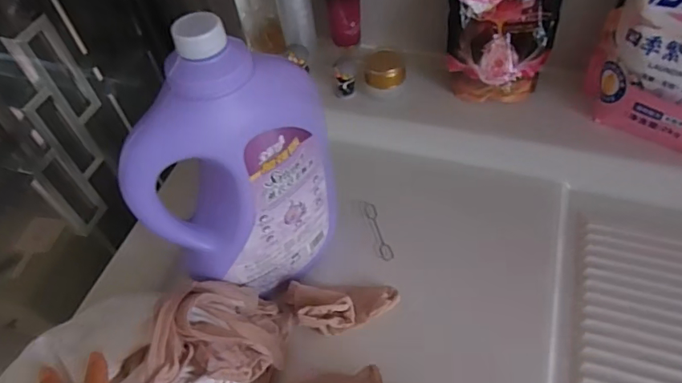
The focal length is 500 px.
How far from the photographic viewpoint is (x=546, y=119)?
61.6 cm

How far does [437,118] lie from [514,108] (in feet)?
0.312

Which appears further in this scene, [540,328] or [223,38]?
[540,328]

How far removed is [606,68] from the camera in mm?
564

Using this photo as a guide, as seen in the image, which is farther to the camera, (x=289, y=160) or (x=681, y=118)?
(x=681, y=118)

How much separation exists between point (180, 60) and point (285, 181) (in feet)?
0.431

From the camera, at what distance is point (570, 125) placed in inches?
23.80

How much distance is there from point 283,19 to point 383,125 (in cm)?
19.7

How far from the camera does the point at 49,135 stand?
1.555ft

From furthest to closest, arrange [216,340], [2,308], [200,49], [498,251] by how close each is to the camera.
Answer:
[2,308] → [498,251] → [216,340] → [200,49]

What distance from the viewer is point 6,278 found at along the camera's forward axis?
1.065 metres

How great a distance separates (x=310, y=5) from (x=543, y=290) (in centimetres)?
44.6

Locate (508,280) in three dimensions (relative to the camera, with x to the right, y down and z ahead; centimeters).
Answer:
(17.2, 9.2, 51.7)

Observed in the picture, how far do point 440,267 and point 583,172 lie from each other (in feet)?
0.692

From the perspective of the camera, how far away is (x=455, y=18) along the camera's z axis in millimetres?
590

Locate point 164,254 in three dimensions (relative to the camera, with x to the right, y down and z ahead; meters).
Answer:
(-0.191, 0.068, 0.544)

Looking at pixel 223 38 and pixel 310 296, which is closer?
pixel 223 38

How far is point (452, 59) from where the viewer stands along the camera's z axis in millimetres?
610

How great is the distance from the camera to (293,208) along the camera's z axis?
1.477 feet

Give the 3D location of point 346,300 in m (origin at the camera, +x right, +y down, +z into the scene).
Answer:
(0.005, 0.103, 0.477)

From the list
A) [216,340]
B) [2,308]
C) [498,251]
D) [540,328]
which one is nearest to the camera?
[216,340]

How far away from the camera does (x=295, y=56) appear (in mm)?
662

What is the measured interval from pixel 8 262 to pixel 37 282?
0.250 feet
